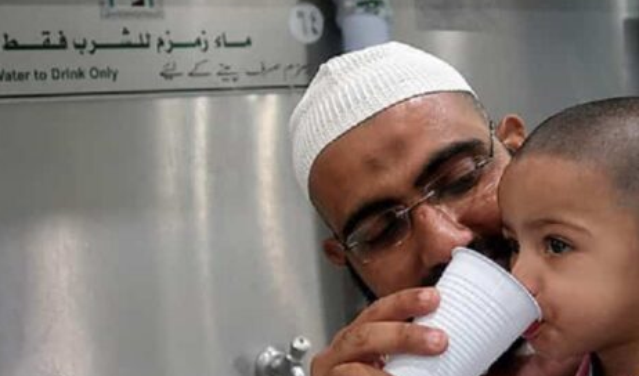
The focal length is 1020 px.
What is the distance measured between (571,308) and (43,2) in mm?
907

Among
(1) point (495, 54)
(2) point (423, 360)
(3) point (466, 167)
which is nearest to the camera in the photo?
(2) point (423, 360)

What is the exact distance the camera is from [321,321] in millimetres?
1570

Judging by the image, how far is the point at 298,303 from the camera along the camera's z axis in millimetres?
1553

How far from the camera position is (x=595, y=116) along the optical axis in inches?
32.9

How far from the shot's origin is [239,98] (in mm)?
1534

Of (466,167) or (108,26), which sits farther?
(108,26)

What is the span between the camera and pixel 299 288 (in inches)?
61.2

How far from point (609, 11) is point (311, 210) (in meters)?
0.72

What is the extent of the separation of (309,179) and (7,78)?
487 mm

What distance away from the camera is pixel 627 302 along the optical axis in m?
0.79

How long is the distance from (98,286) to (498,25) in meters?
0.82

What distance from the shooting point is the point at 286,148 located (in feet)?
5.13

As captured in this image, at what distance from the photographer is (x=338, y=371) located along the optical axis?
2.70ft

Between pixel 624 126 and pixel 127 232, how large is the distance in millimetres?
809

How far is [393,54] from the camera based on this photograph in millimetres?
1125

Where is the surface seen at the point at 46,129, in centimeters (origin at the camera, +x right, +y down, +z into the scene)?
(-37, -8, 139)

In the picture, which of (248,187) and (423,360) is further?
(248,187)

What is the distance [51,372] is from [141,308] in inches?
5.9

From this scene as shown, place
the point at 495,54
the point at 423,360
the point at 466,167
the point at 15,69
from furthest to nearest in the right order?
the point at 495,54
the point at 15,69
the point at 466,167
the point at 423,360

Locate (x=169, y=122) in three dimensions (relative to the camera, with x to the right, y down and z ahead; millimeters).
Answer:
(-214, -93, 1477)

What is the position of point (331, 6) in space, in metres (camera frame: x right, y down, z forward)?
(0.02, -0.28, 1.61)

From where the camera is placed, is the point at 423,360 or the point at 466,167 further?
the point at 466,167
